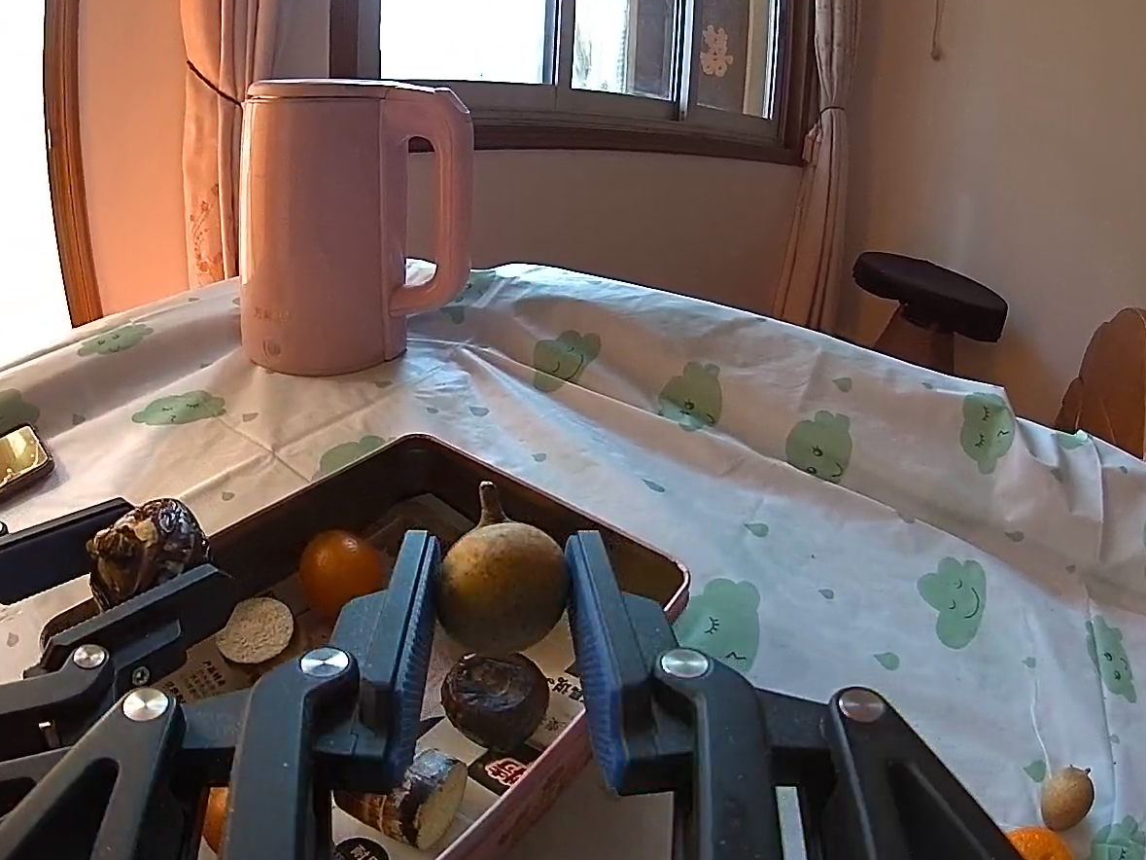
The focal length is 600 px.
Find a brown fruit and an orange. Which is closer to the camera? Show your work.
Brown fruit: at (503, 585), depth ≈ 10.3 cm
Orange: at (341, 567), depth ≈ 22.2 cm
Depths: 10.3 < 22.2
Closer: brown fruit
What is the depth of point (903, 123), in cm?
180.2
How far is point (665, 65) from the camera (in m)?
1.61
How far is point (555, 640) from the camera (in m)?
0.23
